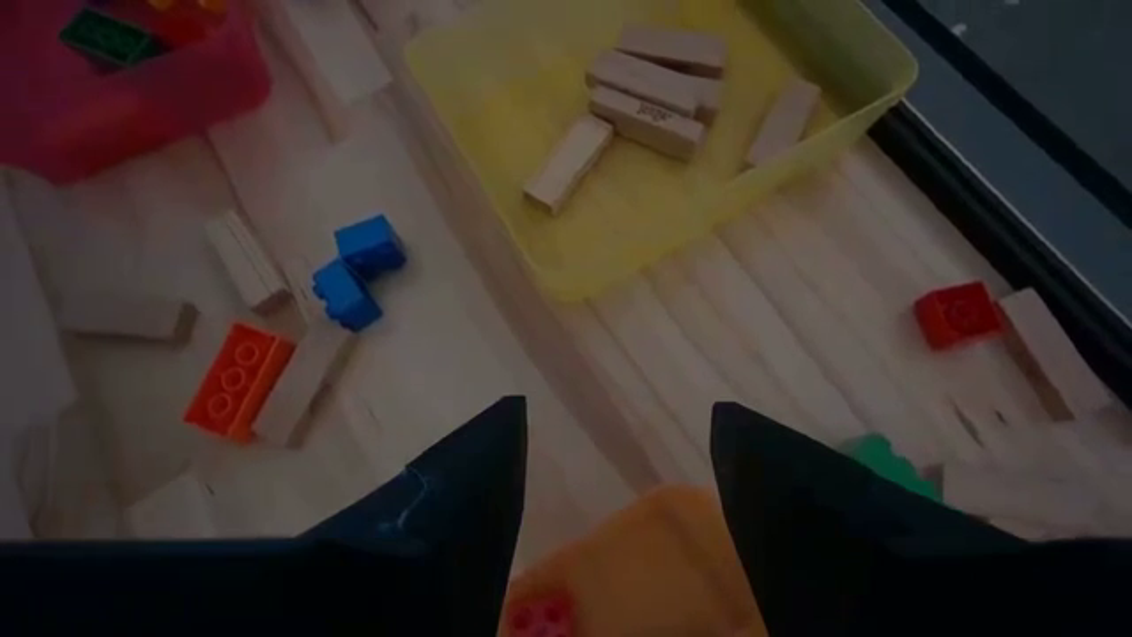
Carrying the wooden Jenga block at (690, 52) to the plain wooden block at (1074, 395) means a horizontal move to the right in the frame.
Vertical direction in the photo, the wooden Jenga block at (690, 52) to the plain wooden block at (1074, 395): down.
